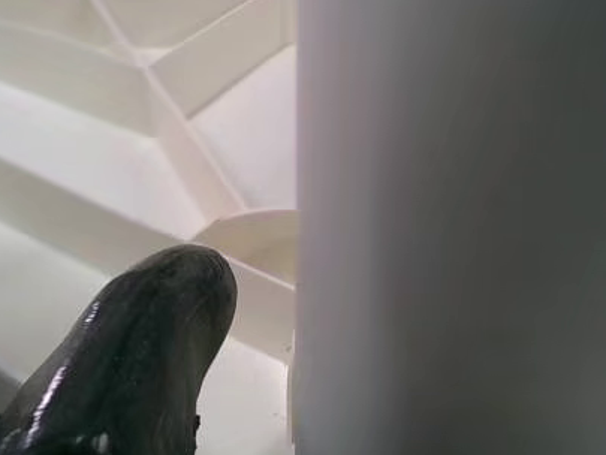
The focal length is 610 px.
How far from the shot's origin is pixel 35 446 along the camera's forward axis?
0.057 meters

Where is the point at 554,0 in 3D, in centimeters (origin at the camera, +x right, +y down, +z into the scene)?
(1.7, -1.5, 4.0)

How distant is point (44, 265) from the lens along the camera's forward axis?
0.161m

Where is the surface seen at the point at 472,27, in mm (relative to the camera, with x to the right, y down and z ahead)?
(12, -14, 41)

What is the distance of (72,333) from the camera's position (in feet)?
0.229

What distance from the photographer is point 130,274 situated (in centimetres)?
8.0

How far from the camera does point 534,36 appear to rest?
0.134 feet

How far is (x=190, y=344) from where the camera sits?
0.244ft

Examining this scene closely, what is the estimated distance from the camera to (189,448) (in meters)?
0.072

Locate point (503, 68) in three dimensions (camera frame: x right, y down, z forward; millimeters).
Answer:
(14, -11, 42)

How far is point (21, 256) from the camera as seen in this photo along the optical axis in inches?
6.44

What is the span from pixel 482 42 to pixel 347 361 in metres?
0.032

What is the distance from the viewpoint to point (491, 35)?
0.041m

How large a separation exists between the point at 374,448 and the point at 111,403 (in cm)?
2.7
